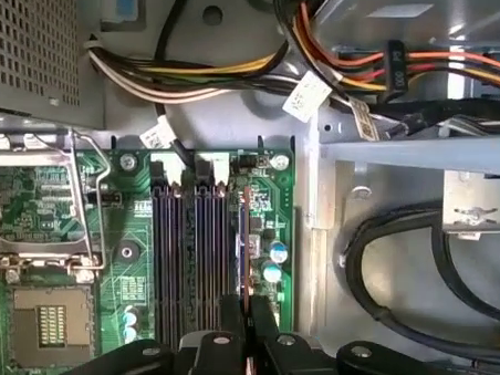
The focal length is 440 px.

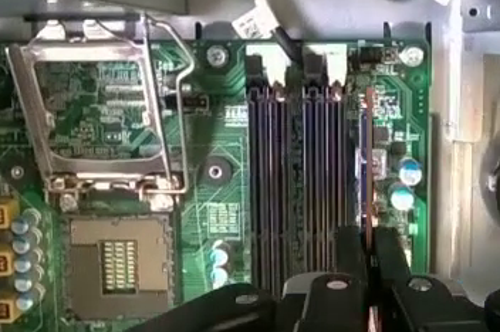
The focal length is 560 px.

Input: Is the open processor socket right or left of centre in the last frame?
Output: Left
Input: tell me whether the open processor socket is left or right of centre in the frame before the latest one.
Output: Left
